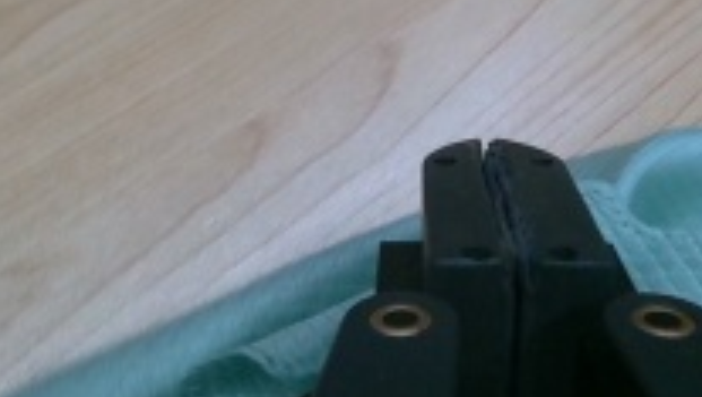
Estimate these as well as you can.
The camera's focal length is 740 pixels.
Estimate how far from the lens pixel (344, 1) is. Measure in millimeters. Roughly 167 millimeters.
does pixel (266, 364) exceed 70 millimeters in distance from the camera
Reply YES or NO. YES.
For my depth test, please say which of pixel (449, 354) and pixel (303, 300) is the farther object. Pixel (303, 300).
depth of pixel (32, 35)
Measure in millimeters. Roughly 165 millimeters.
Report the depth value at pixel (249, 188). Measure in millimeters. Roughly 147 millimeters.
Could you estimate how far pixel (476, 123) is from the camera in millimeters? Roughly 152 millimeters.
